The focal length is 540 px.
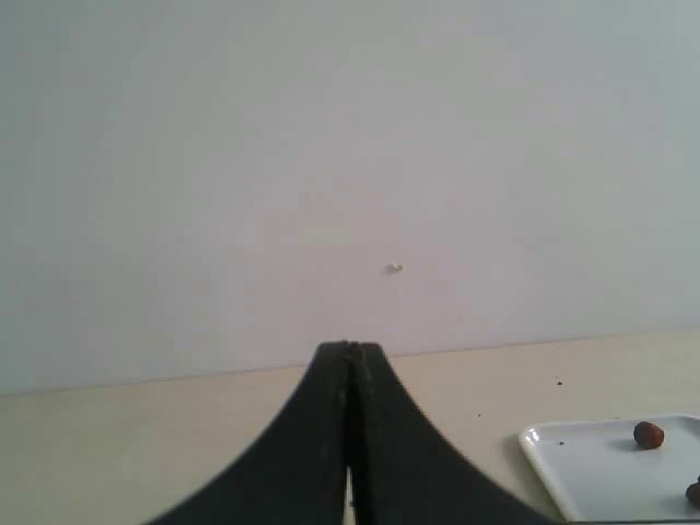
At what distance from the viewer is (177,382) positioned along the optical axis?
662 millimetres

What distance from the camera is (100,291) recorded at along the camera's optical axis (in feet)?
2.038

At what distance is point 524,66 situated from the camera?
0.625m

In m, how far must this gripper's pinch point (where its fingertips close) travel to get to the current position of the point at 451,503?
0.058

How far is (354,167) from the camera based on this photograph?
2.057 ft

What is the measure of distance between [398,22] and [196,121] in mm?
245

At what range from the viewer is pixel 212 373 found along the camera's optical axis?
0.670m

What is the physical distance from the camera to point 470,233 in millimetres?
672

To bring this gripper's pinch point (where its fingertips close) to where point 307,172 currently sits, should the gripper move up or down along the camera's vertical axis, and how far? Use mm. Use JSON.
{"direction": "up", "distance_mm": 108}

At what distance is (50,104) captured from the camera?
56.0 cm

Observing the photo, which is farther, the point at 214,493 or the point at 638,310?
the point at 638,310

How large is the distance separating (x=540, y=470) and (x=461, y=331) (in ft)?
0.819

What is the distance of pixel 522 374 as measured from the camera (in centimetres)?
65.7

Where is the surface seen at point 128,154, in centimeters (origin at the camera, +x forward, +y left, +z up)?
(58.5, 23.7, 9.0)

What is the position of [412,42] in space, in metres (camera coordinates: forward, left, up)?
(0.598, -0.072, 0.217)

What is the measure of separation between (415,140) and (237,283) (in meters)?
0.270

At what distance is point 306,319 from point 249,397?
11.4 centimetres

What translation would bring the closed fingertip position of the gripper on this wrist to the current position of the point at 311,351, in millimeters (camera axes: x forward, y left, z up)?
(563, 48, -112)

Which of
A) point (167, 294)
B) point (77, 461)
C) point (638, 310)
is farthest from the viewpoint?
point (638, 310)

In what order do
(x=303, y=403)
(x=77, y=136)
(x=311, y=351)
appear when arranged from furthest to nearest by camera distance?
1. (x=311, y=351)
2. (x=77, y=136)
3. (x=303, y=403)

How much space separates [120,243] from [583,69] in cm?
57.0

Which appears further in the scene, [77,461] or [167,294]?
[167,294]

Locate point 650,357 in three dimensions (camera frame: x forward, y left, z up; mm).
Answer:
(688, -382, -151)

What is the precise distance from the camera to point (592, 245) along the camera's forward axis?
70.3 centimetres

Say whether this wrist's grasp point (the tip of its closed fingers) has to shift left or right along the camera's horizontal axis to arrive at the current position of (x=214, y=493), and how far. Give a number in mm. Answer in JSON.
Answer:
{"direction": "left", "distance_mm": 17}

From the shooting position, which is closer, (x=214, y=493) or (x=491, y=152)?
(x=214, y=493)

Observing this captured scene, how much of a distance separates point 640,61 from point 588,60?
6.6cm
